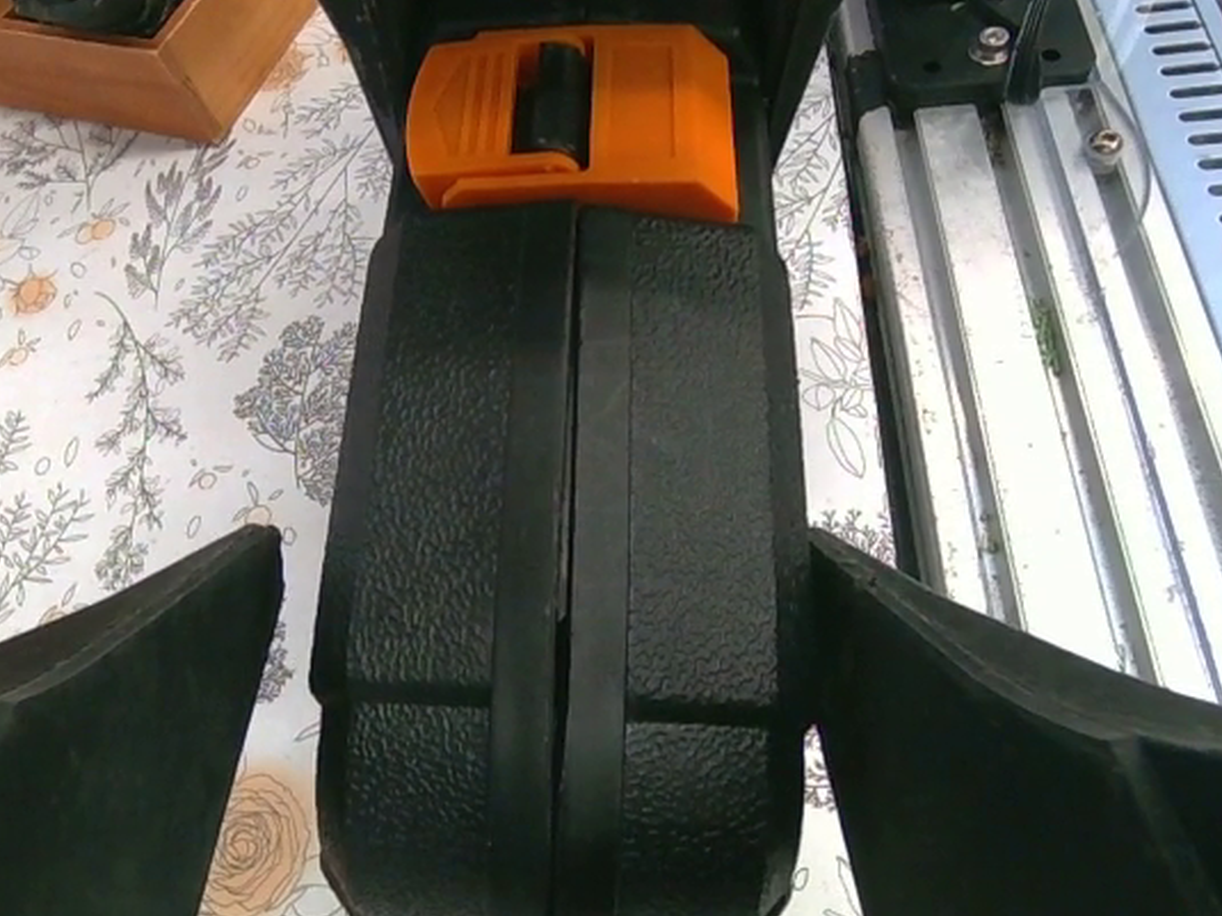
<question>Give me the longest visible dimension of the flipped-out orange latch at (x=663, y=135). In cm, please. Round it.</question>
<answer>5 centimetres.</answer>
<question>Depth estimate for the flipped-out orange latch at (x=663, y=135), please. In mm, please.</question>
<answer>139 millimetres.</answer>
